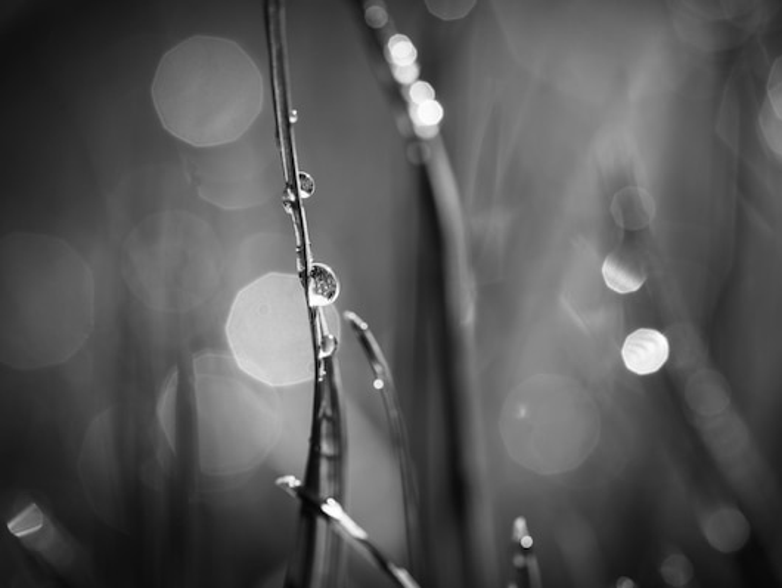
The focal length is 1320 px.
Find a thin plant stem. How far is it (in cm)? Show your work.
Position in the image: (394, 427)
Edges: (353, 312), (415, 569)
Apparent span = sqrt((415 - 353)^2 + (569 - 312)^2) = 264 px
Physical span: about 1.8 cm
Distance = focal length * physical span / apparent span = 1320 * 1.8 / 264 = 9.0 cm
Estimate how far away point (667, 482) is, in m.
0.120
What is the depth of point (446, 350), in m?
0.096
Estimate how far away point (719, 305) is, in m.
0.123
